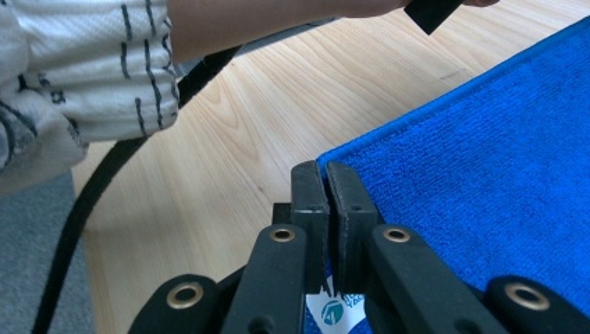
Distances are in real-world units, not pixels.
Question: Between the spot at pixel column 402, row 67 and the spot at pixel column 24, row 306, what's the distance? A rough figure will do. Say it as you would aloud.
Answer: one thousand forty-one millimetres

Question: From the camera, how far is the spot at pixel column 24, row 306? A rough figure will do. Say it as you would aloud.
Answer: seven hundred seventy-six millimetres

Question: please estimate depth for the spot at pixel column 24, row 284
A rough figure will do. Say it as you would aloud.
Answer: eight hundred seven millimetres

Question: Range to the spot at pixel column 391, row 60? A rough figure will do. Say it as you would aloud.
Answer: two hundred ninety-five millimetres

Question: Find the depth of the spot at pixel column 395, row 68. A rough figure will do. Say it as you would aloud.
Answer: two hundred eighty-six millimetres

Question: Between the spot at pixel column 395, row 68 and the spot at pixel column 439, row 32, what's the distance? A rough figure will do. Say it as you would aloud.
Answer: eighty-four millimetres

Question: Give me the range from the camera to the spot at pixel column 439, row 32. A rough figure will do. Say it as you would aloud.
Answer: three hundred twenty-one millimetres

